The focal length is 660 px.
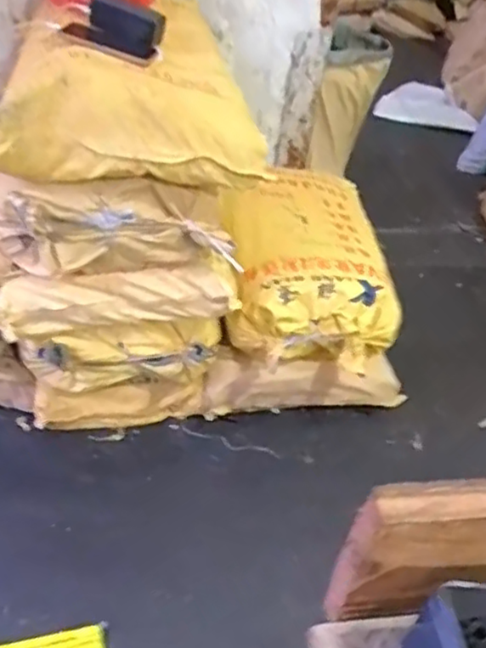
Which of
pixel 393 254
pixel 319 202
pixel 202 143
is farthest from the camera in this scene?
pixel 393 254

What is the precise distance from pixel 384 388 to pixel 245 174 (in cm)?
68.1

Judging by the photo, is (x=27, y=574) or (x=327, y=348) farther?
(x=327, y=348)

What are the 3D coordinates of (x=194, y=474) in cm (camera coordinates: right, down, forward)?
(-9.8, 30.4, 135.0)

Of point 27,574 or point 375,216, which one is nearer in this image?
point 27,574

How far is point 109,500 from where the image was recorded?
4.248 ft

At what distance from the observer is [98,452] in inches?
55.08

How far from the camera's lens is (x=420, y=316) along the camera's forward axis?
2.099 meters

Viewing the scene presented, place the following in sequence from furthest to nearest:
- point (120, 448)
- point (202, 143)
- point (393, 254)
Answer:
point (393, 254), point (120, 448), point (202, 143)

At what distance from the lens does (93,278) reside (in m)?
1.231

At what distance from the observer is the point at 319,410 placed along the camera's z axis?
1.586 metres

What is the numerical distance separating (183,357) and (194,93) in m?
0.532

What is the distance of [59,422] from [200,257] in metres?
0.488

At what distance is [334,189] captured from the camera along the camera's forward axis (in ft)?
5.661

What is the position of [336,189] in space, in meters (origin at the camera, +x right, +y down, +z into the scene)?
(0.242, -0.350, 1.730)

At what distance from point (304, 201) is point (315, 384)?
0.459 m

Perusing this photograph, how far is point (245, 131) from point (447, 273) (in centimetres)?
111.6

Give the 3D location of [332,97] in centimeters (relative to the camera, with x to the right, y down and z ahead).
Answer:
(25.8, -65.5, 190.9)

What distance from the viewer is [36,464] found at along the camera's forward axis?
1340 millimetres

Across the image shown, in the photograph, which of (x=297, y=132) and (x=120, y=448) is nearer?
(x=120, y=448)

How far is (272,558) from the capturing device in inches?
49.14

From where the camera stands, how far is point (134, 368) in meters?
1.384

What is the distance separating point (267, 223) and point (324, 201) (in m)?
0.152
